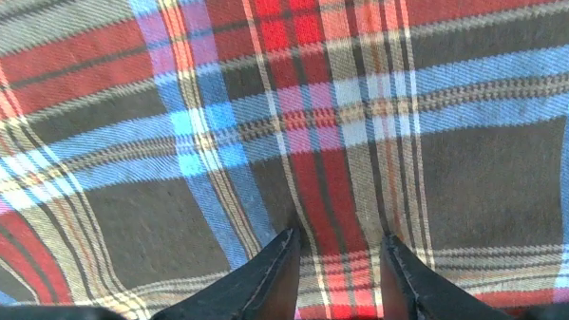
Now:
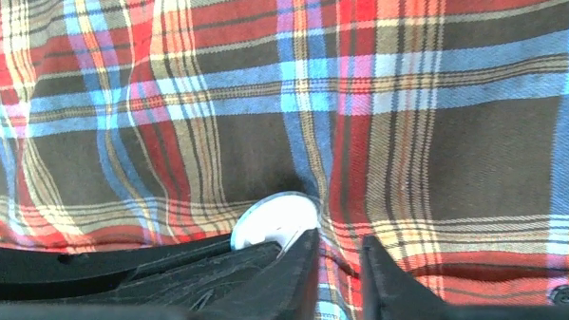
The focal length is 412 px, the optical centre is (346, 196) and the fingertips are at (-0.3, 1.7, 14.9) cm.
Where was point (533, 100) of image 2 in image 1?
[537, 119]
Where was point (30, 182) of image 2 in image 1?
out of view
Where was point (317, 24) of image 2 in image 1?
[210, 57]
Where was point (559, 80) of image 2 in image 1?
[562, 96]
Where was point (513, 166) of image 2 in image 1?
[518, 190]
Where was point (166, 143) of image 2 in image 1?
[19, 238]
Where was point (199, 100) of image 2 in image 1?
[51, 176]
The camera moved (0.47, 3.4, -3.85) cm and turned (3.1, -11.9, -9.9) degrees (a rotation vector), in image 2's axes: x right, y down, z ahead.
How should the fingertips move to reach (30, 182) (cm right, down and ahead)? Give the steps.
In image 1: out of view, so can't triangulate
Depth ≈ 24.9 cm
Right of the camera ≈ -19.3 cm
Down from the camera ≈ -0.9 cm
From the fingertips = (right, down, depth) - fingertips = (-19.3, -0.9, 24.9) - (-0.3, 1.7, 14.9) = (-19.0, -2.6, 10.0) cm
Would closing now pinch that exact spot? no
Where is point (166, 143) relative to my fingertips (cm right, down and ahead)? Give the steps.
In image 1: (19, 238)
Lens distortion: small
Without the rotation = (19, 238) rotated by (-3.1, 11.9, 9.9) degrees = (135, 211)
Disparity in y = 211 - 143 = 68 px
Pixels from centre = 211 - 196 = 15 px
Depth = (focal length * move down - pixels from centre * move ahead) / disparity = (412 * 3.4 - 15 * (-3.85)) / 68 = (1400.8 - (-57.75)) / 68 = 1458.55 / 68 = 21.4 cm
Right of the camera = (x - centre x) * depth / focal length = (166 - 346) * 21.4 / 412 = -9.3 cm
Down from the camera = (y - centre y) * depth / focal length = (143 - 196) * 21.4 / 412 = -2.8 cm
From the fingertips = (right, down, depth) - fingertips = (-9.3, -2.8, 21.4) - (-0.3, 1.7, 14.9) = (-9.0, -4.5, 6.5) cm
Would closing now pinch that exact spot? no
